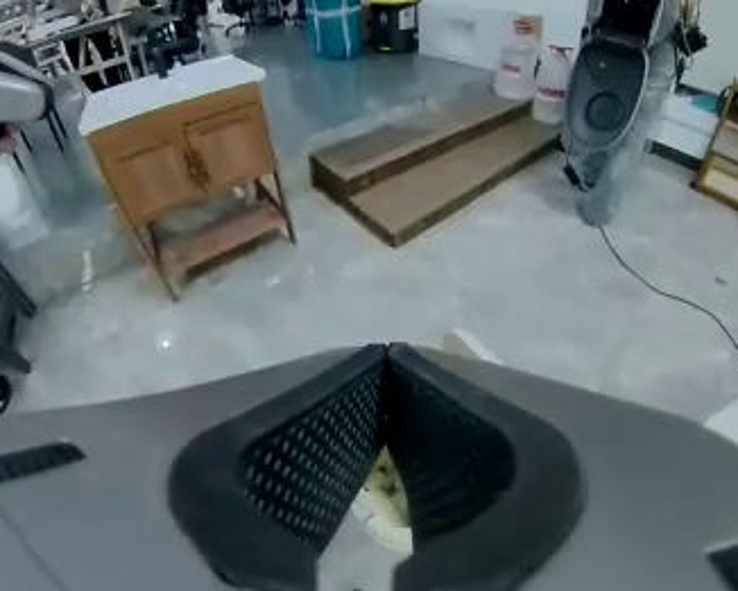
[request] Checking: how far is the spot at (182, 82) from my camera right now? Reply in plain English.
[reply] 0.97 m or so.
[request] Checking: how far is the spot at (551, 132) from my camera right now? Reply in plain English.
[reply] 1.87 m or so.
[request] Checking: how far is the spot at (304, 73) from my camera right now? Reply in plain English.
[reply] 2.48 m or so.
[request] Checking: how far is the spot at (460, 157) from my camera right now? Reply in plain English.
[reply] 1.74 m or so.
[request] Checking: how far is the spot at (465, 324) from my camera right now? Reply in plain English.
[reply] 1.22 m or so.
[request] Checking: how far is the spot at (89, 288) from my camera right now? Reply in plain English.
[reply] 1.43 m or so.
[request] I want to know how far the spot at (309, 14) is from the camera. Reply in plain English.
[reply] It's roughly 2.57 m from the lens.
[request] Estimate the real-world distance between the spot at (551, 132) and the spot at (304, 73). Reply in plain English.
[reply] Straight line: 2.07 m.
